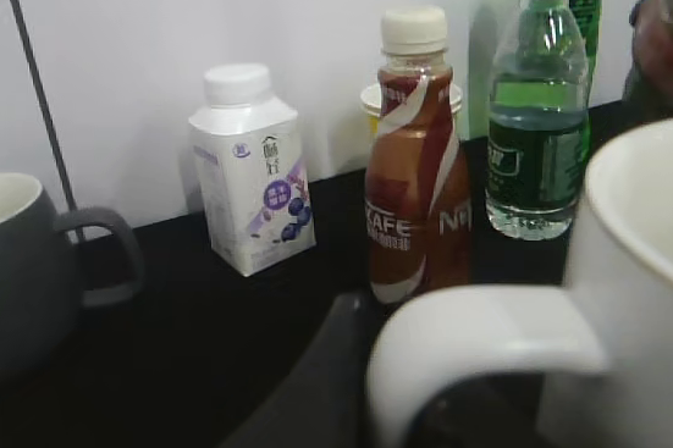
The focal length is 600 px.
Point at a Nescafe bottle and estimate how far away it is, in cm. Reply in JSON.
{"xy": [418, 189], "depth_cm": 29.6}
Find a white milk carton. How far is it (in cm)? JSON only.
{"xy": [243, 134], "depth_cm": 34.9}
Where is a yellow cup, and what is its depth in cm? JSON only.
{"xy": [371, 94], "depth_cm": 43.6}
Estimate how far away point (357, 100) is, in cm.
50.0
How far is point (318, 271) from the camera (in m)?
0.37
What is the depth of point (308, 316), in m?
0.33
